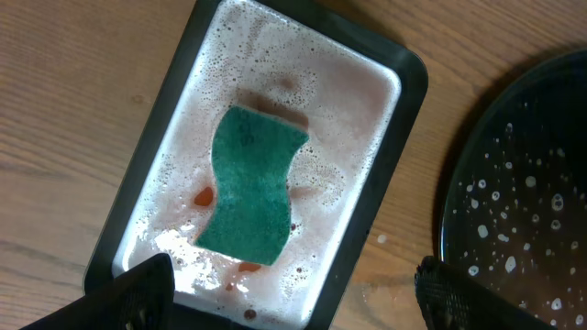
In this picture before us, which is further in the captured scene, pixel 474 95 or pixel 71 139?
pixel 474 95

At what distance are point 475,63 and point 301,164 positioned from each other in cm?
20.2

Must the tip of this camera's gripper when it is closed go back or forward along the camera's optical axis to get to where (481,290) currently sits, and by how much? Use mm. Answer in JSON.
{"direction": "back", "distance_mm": 25}

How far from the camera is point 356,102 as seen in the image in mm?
269

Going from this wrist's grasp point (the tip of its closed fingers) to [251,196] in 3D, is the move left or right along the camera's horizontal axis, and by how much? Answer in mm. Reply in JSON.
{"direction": "left", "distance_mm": 34}

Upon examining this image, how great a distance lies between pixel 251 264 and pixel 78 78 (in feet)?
0.677

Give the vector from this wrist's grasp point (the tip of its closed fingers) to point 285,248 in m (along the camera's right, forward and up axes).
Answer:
(-0.008, 0.171, -0.041)

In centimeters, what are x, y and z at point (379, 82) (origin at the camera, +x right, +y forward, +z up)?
(7.6, 27.1, 7.6)

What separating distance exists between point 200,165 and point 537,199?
1.109ft

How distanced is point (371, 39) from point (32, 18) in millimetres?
272

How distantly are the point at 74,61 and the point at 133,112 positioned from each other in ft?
0.188

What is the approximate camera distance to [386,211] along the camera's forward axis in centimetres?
28.6

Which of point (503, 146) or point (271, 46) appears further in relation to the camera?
point (503, 146)

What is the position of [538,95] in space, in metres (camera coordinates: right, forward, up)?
(0.245, 0.296, 0.070)

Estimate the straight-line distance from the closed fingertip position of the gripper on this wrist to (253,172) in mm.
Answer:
148

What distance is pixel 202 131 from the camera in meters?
0.248

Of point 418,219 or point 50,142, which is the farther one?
point 418,219

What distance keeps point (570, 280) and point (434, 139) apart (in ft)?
0.734

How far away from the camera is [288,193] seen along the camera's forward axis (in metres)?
0.262

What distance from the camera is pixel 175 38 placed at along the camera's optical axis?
9.56 inches

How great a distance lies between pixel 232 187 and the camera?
238 mm

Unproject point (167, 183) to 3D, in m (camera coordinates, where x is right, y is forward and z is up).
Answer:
(-0.106, 0.246, -0.015)

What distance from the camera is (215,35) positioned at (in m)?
0.244

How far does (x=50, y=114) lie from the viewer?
231 mm

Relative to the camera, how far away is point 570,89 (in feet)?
0.990
